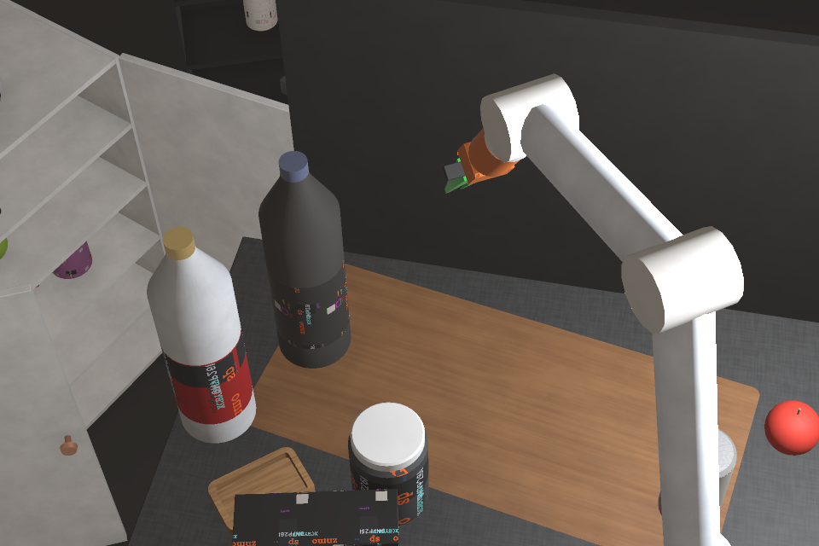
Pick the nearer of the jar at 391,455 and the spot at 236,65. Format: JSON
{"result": "jar at 391,455"}
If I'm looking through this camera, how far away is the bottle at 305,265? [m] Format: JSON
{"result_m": 1.44}
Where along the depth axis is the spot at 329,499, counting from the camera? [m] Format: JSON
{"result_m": 1.37}
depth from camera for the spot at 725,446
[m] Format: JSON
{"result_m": 1.37}
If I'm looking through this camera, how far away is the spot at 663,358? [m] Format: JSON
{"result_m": 1.12}
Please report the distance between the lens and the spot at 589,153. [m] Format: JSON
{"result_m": 1.20}
